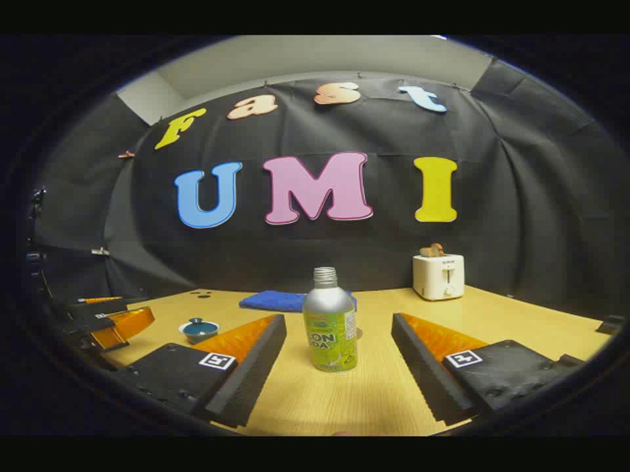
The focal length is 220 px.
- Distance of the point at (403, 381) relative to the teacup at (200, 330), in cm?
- Best guess: 34.3 centimetres.
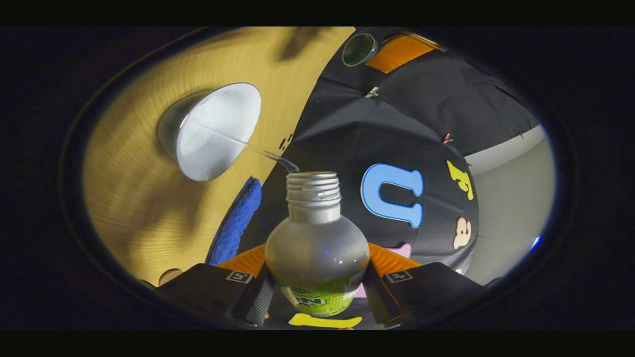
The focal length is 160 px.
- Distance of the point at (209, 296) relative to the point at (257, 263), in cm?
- Best guess: 5.0 centimetres.
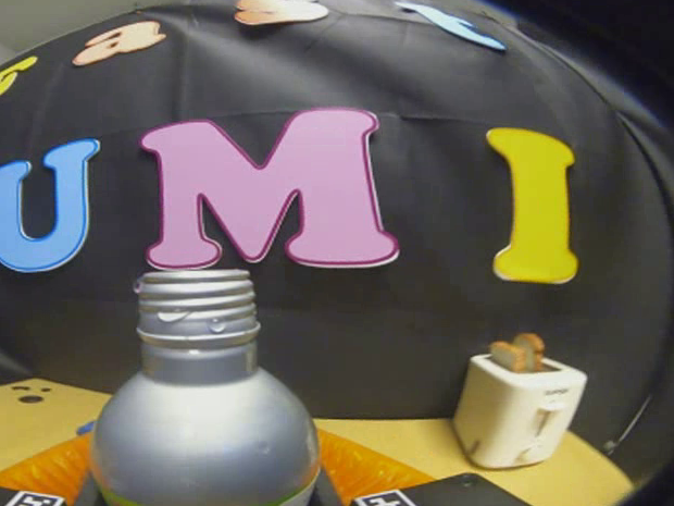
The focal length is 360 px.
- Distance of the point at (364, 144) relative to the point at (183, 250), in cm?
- Best guess: 33.6 centimetres.
